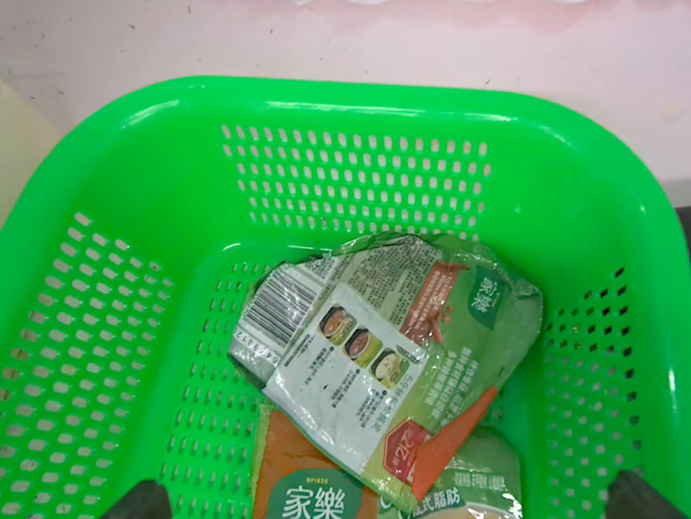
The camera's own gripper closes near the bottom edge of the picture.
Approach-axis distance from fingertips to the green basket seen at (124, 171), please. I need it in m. Looks like 0.147 m.
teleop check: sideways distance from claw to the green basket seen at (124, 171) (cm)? Looks like 12.3 cm to the left.
